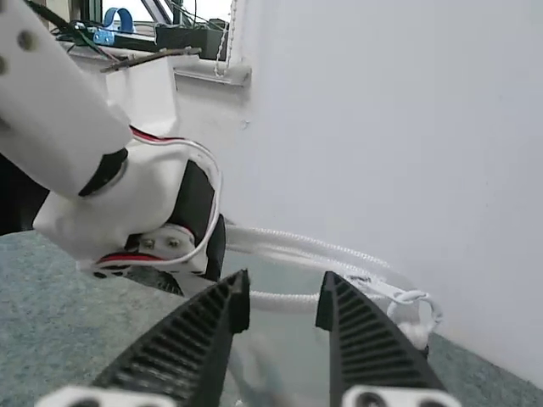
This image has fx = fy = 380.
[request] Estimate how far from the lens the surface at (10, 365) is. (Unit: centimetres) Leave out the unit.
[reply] 32.5
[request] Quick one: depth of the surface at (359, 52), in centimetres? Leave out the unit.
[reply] 47.5
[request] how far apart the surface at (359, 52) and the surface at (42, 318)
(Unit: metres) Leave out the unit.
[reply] 0.458
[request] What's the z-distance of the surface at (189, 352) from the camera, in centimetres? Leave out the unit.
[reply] 8.9
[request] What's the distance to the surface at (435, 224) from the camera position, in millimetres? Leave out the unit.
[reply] 441
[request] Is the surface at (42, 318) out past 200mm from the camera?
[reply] yes
